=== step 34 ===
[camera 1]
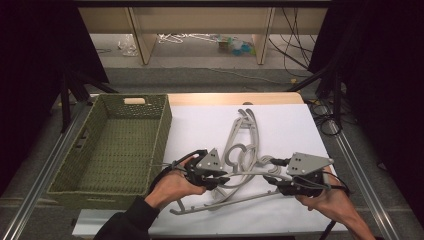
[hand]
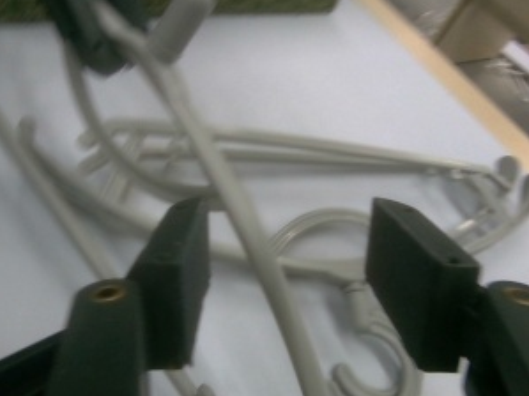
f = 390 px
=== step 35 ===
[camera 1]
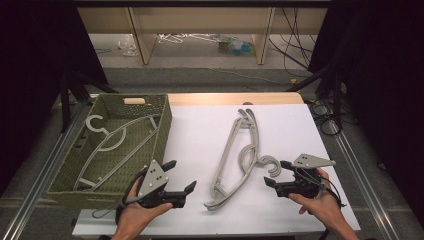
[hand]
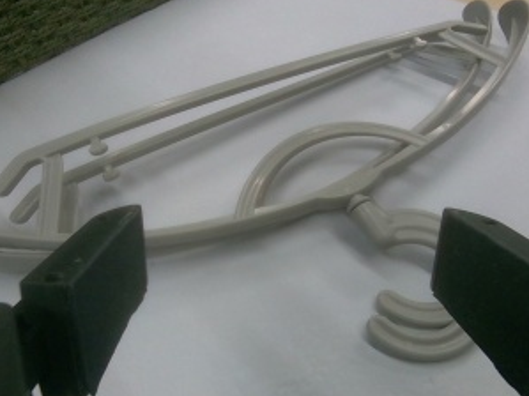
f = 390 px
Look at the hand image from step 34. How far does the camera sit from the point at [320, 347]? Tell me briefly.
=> The point at [320, 347] sits 23.8 centimeters from the camera.
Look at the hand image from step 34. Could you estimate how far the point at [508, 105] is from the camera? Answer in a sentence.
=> Looking through the camera, the point at [508, 105] is about 179.3 centimeters away.
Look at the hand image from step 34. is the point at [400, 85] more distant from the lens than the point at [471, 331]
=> Yes
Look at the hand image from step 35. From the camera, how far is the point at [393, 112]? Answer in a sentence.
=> The point at [393, 112] lies at roughly 27.5 centimeters from the camera.
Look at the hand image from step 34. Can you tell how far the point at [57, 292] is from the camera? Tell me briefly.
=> The point at [57, 292] sits 21.4 centimeters from the camera.
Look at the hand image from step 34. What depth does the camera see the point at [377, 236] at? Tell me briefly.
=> The point at [377, 236] is at a depth of 9.8 centimeters.
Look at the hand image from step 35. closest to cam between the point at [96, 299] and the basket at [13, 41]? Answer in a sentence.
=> Checking the point at [96, 299] against the basket at [13, 41], the one with less depth is the point at [96, 299].
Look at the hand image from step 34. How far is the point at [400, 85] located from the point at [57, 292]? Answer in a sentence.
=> The actual distance between the point at [400, 85] and the point at [57, 292] is close to 38.8 centimeters.
